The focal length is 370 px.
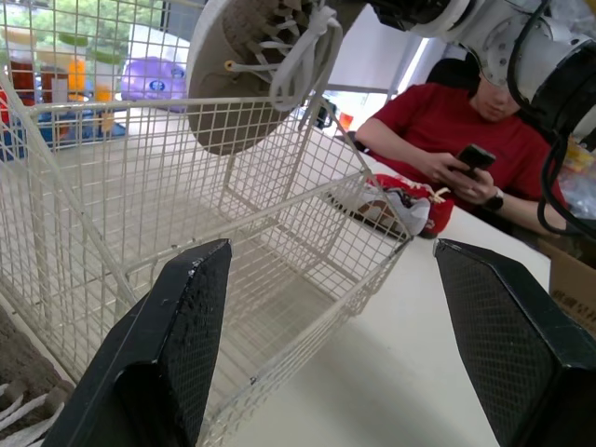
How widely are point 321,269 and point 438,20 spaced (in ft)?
0.84

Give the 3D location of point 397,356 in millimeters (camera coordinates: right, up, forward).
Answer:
(90, -126, 348)

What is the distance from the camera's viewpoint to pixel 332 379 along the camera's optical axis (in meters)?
0.30

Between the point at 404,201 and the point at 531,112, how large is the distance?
0.25m

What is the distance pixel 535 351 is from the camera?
6.1 centimetres

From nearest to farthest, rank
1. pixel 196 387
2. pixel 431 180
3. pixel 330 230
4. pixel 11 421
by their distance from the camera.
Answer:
pixel 196 387 → pixel 11 421 → pixel 330 230 → pixel 431 180

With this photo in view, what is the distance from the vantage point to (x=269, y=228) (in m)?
0.41

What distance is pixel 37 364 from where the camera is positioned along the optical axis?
0.704 feet

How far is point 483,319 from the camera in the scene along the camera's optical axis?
0.08 metres

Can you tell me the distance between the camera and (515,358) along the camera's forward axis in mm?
65

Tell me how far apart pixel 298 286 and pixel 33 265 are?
227mm

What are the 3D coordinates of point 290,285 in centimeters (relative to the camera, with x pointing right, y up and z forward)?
(-1.2, -6.3, 37.3)

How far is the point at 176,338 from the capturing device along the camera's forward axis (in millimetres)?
62

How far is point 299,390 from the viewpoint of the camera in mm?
281

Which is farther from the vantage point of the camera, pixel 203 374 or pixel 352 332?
pixel 352 332

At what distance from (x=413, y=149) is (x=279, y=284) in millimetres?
741

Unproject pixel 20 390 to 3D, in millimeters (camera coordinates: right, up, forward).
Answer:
(-158, -94, 203)

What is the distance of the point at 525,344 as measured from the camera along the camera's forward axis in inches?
2.48

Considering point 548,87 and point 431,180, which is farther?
point 431,180

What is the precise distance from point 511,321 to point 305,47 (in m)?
0.20

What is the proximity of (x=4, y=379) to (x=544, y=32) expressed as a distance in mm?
422

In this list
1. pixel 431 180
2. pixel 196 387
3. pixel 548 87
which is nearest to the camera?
pixel 196 387

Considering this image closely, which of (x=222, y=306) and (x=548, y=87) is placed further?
(x=548, y=87)
